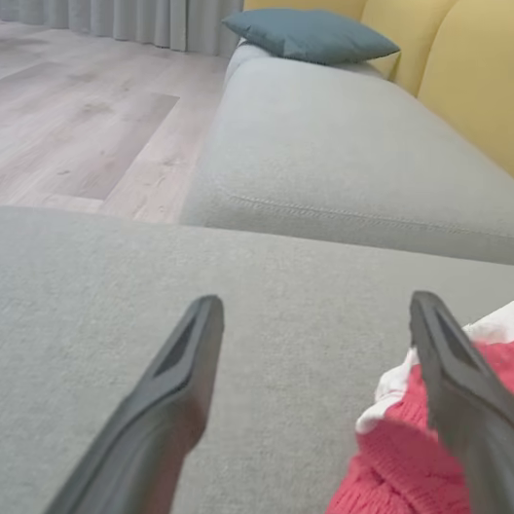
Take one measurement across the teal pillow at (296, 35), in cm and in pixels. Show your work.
True size ≈ 55.2 cm
Edge pixels: (235, 32), (390, 40)
Size in the image = sqrt((390 - 235)^2 + (40 - 32)^2) = 155 px
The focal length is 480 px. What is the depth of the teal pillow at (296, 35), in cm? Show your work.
Distance = focal length * true size / size in the image = 480 * 55.2 / 155 = 170.9 cm
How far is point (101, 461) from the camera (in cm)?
6.7
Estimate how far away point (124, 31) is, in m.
3.345
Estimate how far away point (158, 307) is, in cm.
30.8
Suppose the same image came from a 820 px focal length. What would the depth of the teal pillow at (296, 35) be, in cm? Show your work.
Distance = focal length * true size / size in the image = 820 * 55.2 / 155 = 292.0 cm
